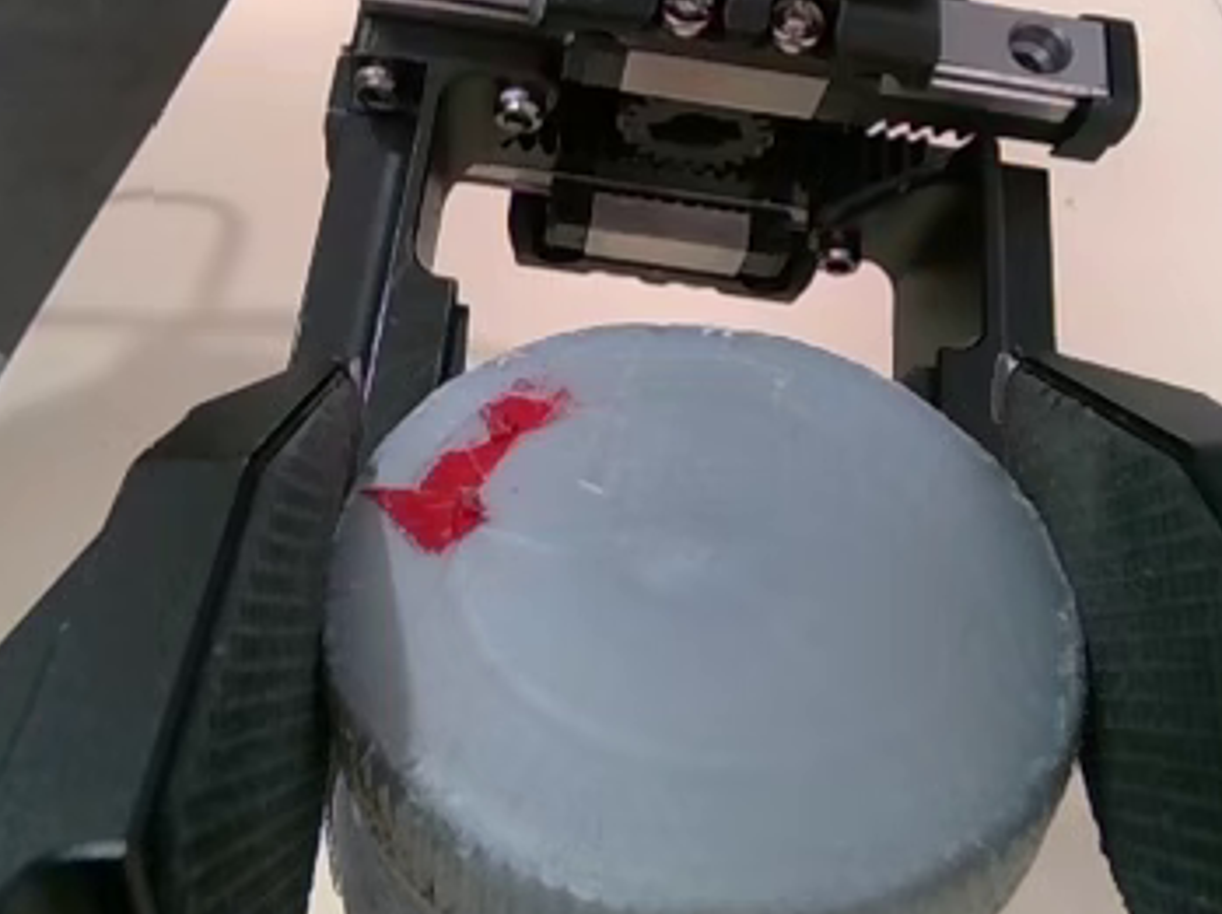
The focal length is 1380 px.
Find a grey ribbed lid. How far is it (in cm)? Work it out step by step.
Pixel: (709, 667)
Endpoints: (332, 627), (1075, 720)
Span in pixels = √((1075 − 332)² + (720 − 627)²) = 749 px
Actual span ≈ 4.4 cm
Distance = focal length × actual span / span in pixels = 1380 × 4.4 / 749 = 8.1 cm
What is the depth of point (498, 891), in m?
0.073
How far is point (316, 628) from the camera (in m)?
0.084
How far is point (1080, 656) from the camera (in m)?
0.084
